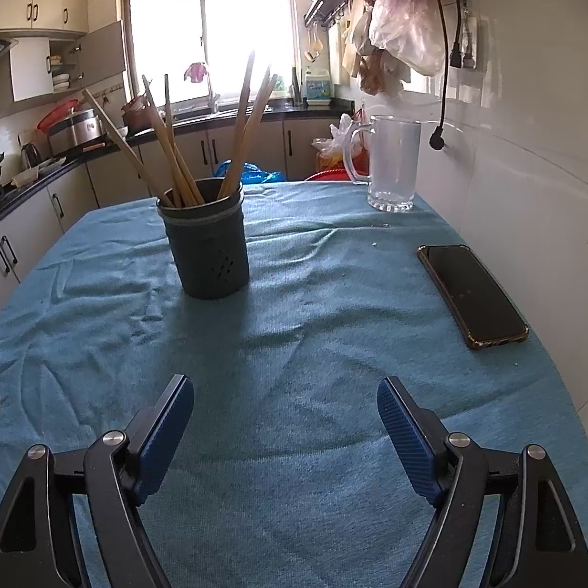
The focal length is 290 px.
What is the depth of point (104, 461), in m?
0.059
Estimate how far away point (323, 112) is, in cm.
118.7
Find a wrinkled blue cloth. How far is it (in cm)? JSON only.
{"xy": [286, 488], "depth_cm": 15.6}
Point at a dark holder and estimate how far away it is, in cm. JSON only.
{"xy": [206, 236], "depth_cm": 24.8}
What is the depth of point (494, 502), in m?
0.123
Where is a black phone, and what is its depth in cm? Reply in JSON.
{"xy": [487, 318], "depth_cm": 24.1}
